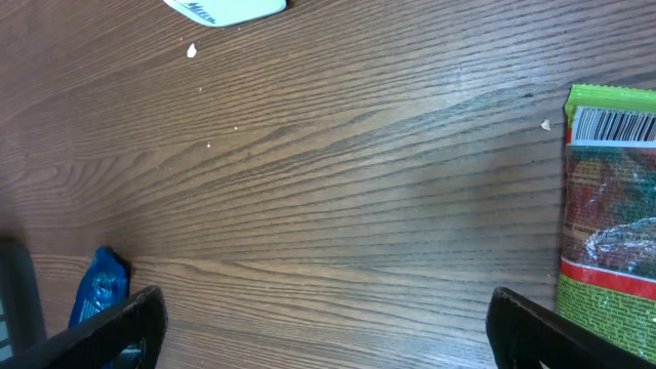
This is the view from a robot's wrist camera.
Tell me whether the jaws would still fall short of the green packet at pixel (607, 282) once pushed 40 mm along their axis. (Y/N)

Y.

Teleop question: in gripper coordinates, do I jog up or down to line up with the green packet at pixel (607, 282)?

Down.

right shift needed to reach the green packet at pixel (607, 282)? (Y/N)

Y.

